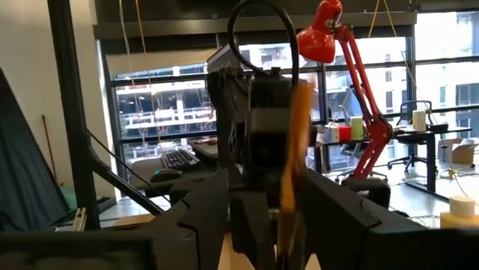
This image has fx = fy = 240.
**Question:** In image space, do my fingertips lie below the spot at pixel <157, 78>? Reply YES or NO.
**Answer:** YES.

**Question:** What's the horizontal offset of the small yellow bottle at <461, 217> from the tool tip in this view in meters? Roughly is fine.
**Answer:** right by 0.29

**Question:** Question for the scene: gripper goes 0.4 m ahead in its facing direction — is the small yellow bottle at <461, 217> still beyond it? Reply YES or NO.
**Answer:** NO.

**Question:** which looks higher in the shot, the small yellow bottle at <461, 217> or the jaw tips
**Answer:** The jaw tips.

